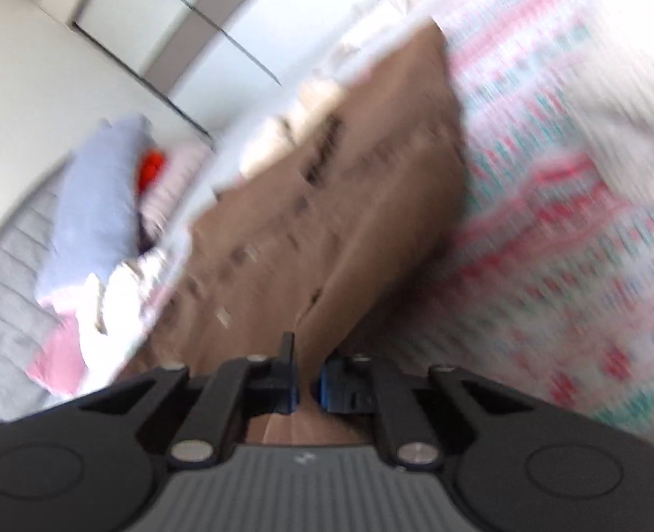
[request] Give a pixel on a bed, and its distance along the optical axis in m. If it isn't there, say 'absent'.
[reply] (583, 226), 0.18 meters
[request] Find the distance between the pale blue pillow and the camera. Reply in plain English. If it isn't there, say 'absent'.
[reply] The camera sees the pale blue pillow at a depth of 1.25 meters.
[request] Which one is closer up, the point at (202, 422) or the point at (161, 177)? Reply in plain English.
[reply] Between the point at (202, 422) and the point at (161, 177), the one more in the foreground is the point at (202, 422).
